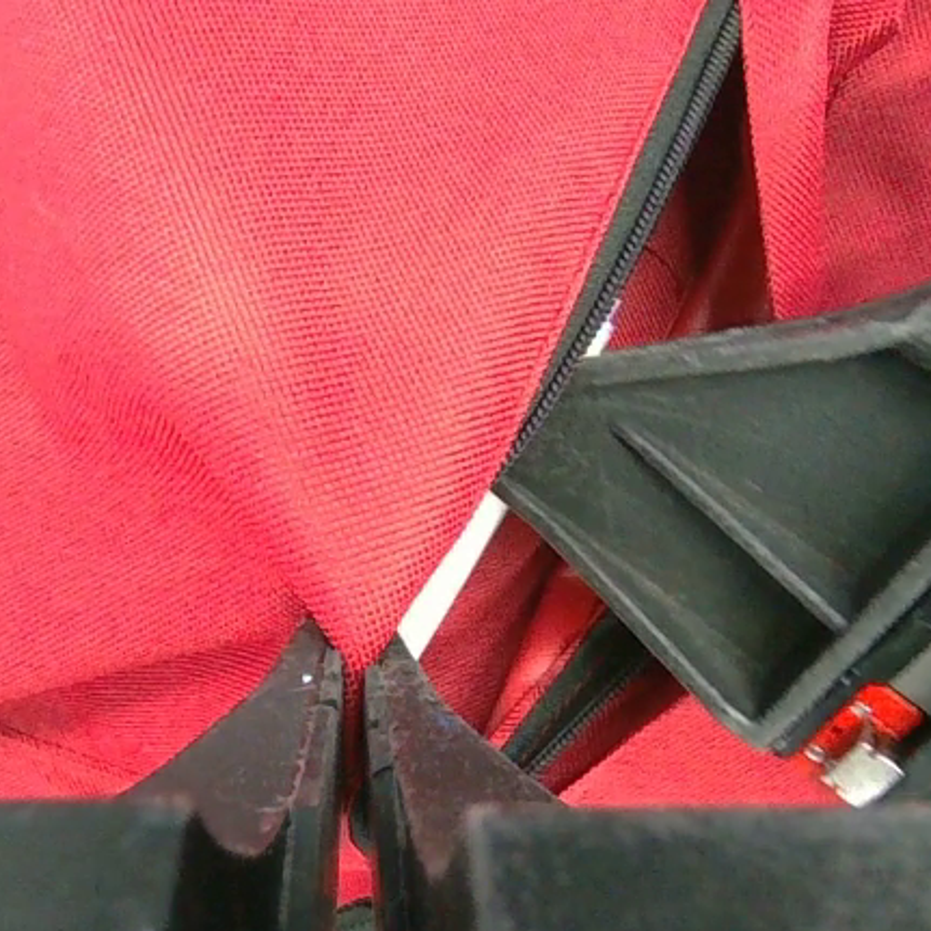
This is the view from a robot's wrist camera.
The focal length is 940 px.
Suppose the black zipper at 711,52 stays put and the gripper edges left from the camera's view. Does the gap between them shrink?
No.
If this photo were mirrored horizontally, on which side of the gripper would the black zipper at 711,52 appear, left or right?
Left.
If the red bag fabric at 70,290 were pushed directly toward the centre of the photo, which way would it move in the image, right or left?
Right.
